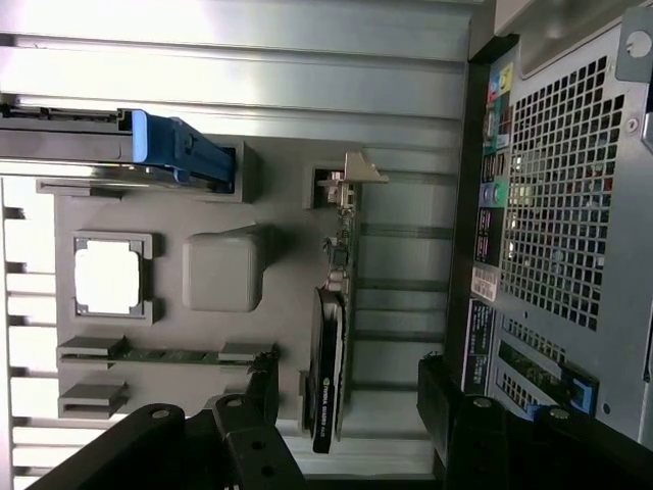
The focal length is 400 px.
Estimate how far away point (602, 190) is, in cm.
15.7
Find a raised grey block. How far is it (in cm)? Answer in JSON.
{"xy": [219, 272], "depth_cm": 15.0}
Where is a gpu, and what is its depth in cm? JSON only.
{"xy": [329, 356], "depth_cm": 22.2}
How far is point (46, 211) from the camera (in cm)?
29.3
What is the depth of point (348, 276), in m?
0.218
